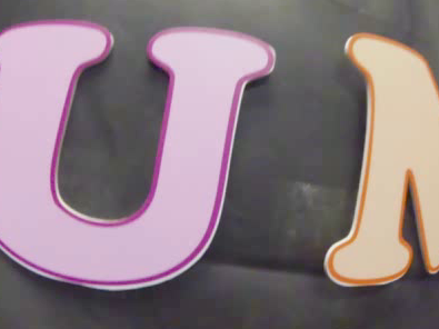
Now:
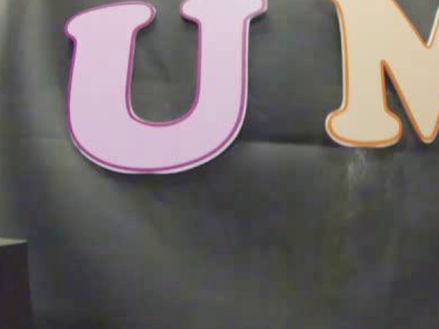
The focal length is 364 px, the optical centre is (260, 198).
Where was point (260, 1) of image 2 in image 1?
[266, 56]
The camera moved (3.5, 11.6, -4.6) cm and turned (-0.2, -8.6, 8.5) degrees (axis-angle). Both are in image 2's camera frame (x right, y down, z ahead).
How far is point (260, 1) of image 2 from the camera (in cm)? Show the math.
Same point in image 1: (266, 56)
Lens distortion: too large to triangulate
Estimated depth ≈ 40.2 cm
